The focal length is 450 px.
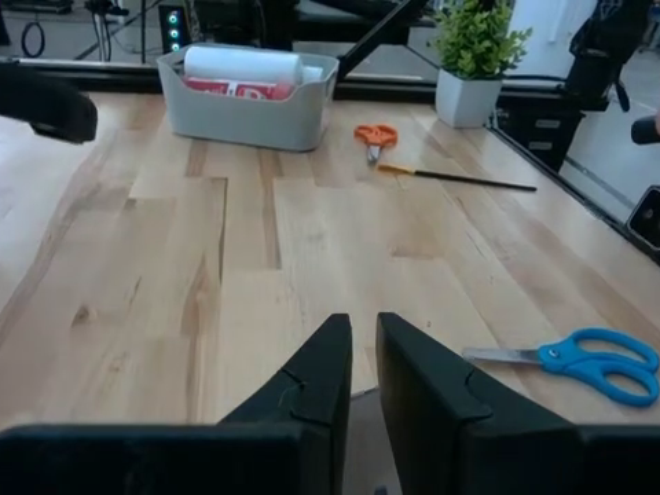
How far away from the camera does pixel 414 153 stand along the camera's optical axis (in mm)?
540

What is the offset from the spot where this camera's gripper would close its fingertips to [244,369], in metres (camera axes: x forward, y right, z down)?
(0.133, -0.056, 0.047)

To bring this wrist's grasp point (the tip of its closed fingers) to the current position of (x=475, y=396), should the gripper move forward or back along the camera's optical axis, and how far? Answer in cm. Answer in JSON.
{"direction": "back", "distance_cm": 4.4}

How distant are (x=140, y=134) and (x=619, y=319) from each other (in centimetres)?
51.2

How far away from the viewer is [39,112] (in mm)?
226

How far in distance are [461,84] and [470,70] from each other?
0.074ft

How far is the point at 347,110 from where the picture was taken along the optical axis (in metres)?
0.657

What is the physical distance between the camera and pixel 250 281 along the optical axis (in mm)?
310

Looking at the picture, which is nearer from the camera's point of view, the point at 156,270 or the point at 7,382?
the point at 7,382

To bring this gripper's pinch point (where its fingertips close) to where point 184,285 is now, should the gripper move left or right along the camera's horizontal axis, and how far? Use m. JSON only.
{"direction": "left", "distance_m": 0.107}

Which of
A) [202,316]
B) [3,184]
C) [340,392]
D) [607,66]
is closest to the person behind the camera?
[340,392]

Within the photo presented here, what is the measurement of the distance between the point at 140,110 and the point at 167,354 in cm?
45.4

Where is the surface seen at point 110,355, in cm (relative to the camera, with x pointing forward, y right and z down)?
(23.8, -11.9, 5.8)

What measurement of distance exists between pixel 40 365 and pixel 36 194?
218 mm

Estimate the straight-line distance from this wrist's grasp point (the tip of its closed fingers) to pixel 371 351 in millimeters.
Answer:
154

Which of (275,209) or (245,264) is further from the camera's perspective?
(275,209)

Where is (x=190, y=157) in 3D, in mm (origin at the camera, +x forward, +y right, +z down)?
(482, -152, -98)

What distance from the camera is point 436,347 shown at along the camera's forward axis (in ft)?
0.279

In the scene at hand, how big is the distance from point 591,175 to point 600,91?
7.393 feet

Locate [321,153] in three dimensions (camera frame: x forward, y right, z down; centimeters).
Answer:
(51.9, -1.1, -10.9)

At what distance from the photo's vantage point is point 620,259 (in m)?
0.361

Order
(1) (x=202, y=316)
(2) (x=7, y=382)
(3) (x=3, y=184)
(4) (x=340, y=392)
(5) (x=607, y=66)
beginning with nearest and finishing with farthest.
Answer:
1. (4) (x=340, y=392)
2. (2) (x=7, y=382)
3. (1) (x=202, y=316)
4. (3) (x=3, y=184)
5. (5) (x=607, y=66)

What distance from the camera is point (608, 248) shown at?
1.266 ft

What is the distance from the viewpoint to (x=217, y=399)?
223mm

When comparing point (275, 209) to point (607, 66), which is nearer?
point (275, 209)

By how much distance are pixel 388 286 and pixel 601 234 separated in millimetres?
236

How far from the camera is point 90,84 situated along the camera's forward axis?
2.129 feet
